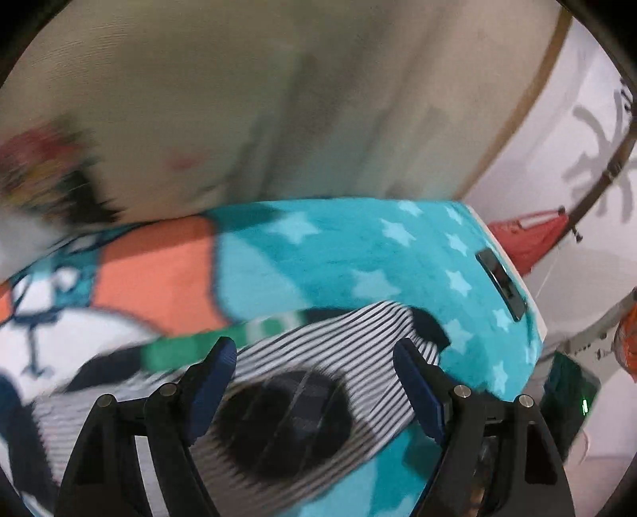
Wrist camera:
<question>Which object, the point at (x=228, y=366) or the striped pants located at (x=327, y=350), has more distance to the camera?</question>
<answer>The striped pants located at (x=327, y=350)</answer>
<question>How far off is the point at (x=445, y=188) from whoever took this picture? [inches]</question>
<answer>18.4 in</answer>
<question>Does the point at (x=238, y=137) appear deeper in the image than the point at (x=159, y=222)? (yes/no)</question>
<answer>No</answer>
<question>how far is it the point at (x=193, y=415) to the striped pants located at (x=327, y=350)
[inches]</question>
<answer>6.2 in</answer>
<question>From this vantage point, how far off is the point at (x=139, y=348)? [inches]</question>
<answer>6.1 in</answer>
<question>Looking at this photo, what's the depth of the point at (x=193, y=415)? [inches]</question>
<answer>2.5 in</answer>
<question>What is the depth value of the point at (x=255, y=423)? [inches]</question>
<answer>6.2 in</answer>
